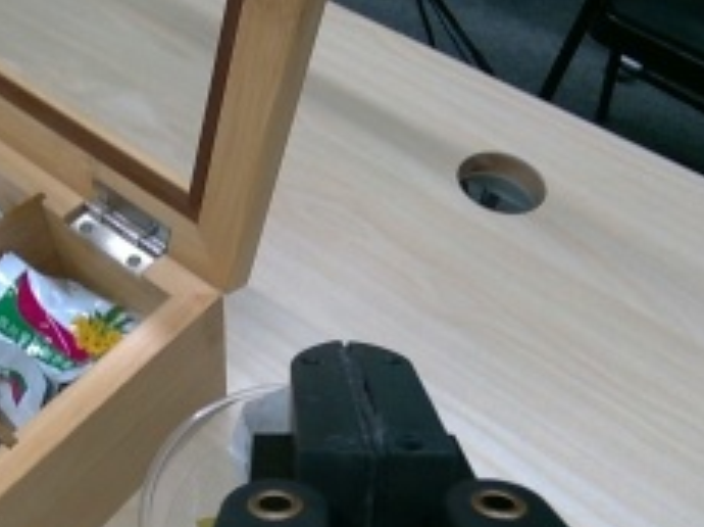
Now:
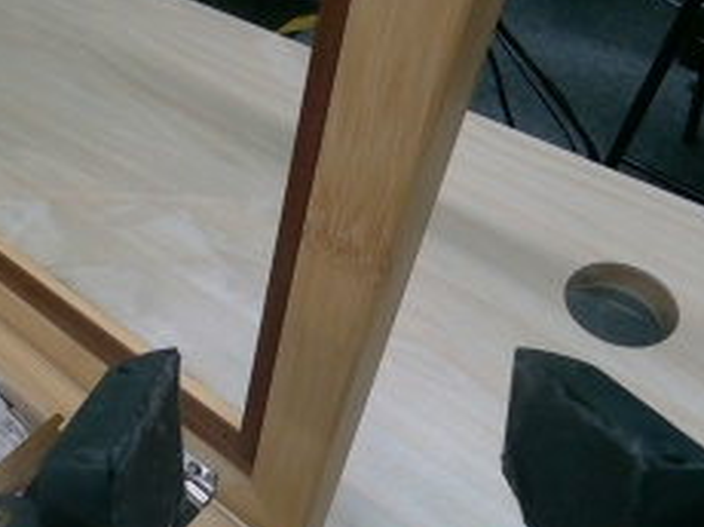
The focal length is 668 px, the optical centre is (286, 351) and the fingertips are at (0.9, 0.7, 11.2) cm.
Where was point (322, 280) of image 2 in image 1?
[257, 31]
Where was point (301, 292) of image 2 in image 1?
[242, 42]
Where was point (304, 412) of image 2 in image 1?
[242, 135]
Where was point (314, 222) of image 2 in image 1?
out of view
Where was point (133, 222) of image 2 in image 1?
[92, 97]
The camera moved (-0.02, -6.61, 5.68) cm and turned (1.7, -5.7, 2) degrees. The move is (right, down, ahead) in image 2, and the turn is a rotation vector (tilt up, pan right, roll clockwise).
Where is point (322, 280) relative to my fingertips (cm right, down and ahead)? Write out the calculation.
Match in image 1: (257, 31)
Lens distortion: small
Without the rotation = (257, 31) rotated by (-1.7, 5.7, -2) degrees = (313, 55)
Disparity in y = 55 − 280 = -225 px
Pixels from centre = 55 − 351 = -296 px
Depth = (focal length × move down − pixels from centre × move ahead) / disparity = (668 × (-6.61) − (-296) × 5.68) / (-225) = (-4415.48 − (-1681.28)) / (-225) = -2734.2 / (-225) = 12.2 cm
Right of the camera = (x − centre x) × depth / focal length = (322 − 286) × 12.2 / 668 = 0.7 cm
Down from the camera = (y − centre y) × depth / focal length = (280 − 351) × 12.2 / 668 = -1.3 cm
Offset = (right, down, depth) − fingertips = (0.7, -1.3, 12.2) − (0.9, 0.7, 11.2) = (-0.2, -2.0, 1.0) cm
Would closing now pinch that exact spot? no
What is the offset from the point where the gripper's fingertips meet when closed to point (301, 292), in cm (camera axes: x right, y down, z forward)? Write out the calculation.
Match in image 1: (242, 42)
Lens distortion: small
Without the rotation = (242, 42) rotated by (-1.7, 5.7, -2) degrees = (298, 67)
Disparity in y = 67 − 292 = -225 px
Pixels from centre = 67 − 351 = -284 px
Depth = (focal length × move down − pixels from centre × move ahead) / disparity = (668 × (-6.61) − (-284) × 5.68) / (-225) = (-4415.48 − (-1613.12)) / (-225) = -2802.36 / (-225) = 12.5 cm
Right of the camera = (x − centre x) × depth / focal length = (301 − 286) × 12.5 / 668 = 0.3 cm
Down from the camera = (y − centre y) × depth / focal length = (292 − 351) × 12.5 / 668 = -1.1 cm
Offset = (right, down, depth) − fingertips = (0.3, -1.1, 12.5) − (0.9, 0.7, 11.2) = (-0.6, -1.8, 1.3) cm
Would closing now pinch that exact spot? no
